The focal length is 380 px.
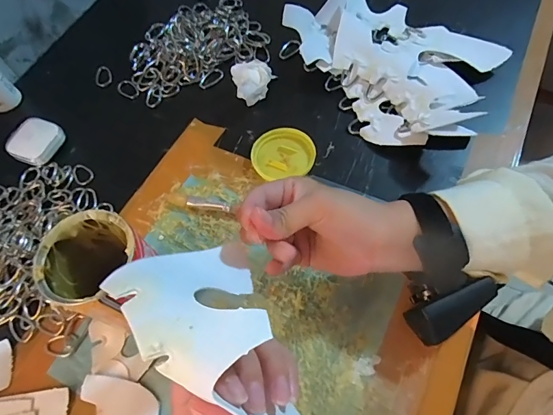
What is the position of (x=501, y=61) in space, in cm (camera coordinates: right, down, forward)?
(24.7, -16.0, 42.2)

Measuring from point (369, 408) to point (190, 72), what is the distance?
40.4 centimetres

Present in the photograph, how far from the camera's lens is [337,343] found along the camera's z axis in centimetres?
32.1

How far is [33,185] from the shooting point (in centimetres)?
41.4

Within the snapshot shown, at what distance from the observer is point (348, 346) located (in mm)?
319

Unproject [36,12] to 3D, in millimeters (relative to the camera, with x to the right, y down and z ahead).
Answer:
(-380, -309, 610)

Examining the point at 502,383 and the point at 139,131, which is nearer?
the point at 502,383

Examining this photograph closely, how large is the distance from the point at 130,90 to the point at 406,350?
0.42 metres

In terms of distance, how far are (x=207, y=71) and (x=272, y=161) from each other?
0.526 ft

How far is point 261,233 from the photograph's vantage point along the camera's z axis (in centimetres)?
24.6

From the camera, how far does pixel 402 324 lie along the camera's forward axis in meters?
0.32

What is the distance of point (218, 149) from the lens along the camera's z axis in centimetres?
42.1

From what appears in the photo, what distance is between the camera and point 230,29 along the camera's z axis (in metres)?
0.49

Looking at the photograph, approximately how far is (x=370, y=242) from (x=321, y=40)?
271 mm

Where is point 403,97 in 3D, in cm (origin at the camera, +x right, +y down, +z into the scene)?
(13.5, -11.7, 40.9)

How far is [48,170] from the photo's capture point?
0.42m

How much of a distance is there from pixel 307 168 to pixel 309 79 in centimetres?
12.2

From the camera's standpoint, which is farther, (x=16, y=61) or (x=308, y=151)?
(x=16, y=61)

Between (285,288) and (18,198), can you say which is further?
(18,198)

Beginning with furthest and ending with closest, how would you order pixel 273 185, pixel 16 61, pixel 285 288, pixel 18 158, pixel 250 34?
pixel 16 61 > pixel 250 34 > pixel 18 158 > pixel 285 288 > pixel 273 185

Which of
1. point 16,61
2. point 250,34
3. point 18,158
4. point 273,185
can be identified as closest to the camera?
point 273,185

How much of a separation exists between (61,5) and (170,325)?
2.254 ft

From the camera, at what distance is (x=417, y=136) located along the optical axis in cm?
38.5
